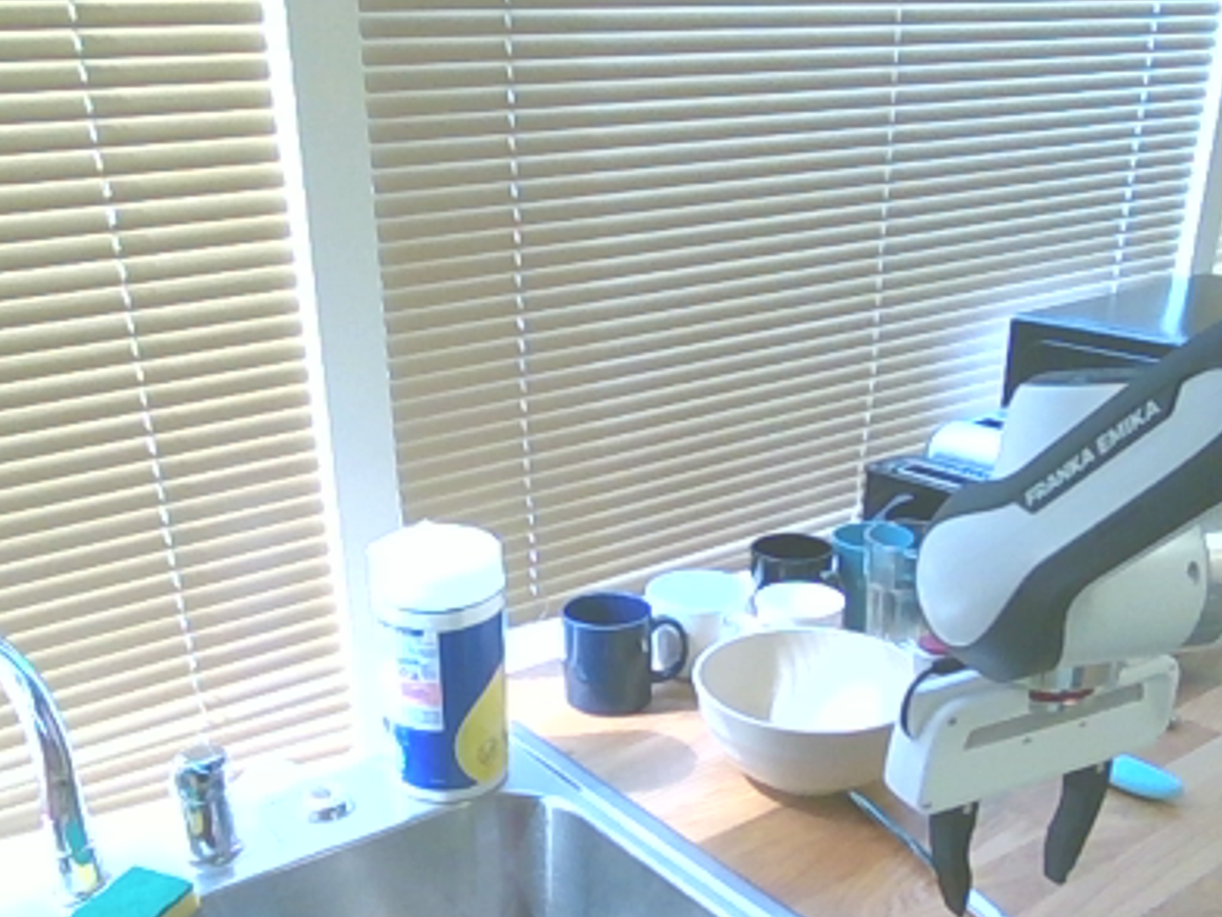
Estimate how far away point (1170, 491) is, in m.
0.48
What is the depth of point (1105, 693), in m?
0.76
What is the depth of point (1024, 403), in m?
0.67
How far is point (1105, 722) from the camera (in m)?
0.76
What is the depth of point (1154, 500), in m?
0.49
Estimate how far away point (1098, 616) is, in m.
0.57
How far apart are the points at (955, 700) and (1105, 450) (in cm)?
23.3
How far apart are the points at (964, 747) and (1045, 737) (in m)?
0.06
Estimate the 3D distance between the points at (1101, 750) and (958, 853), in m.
0.11
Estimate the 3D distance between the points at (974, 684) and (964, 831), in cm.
9.9
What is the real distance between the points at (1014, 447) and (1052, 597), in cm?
15.6
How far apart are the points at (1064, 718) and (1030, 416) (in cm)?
20.0
